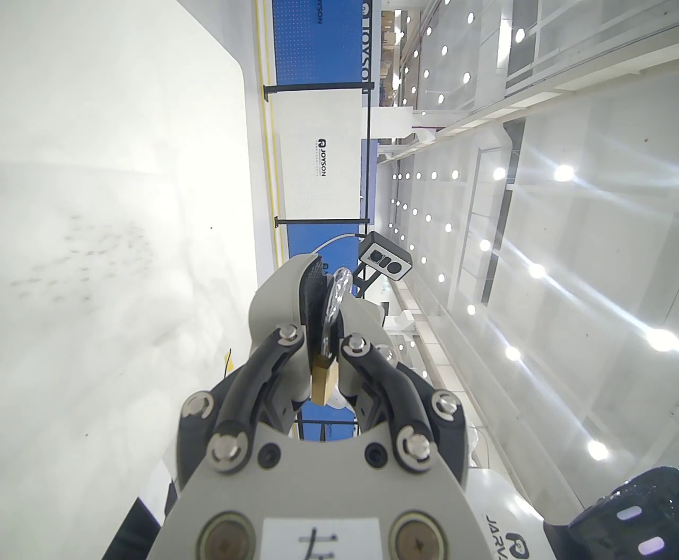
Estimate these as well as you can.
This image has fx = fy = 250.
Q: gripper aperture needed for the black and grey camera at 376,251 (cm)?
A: 4.0
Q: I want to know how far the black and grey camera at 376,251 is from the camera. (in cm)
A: 31.3
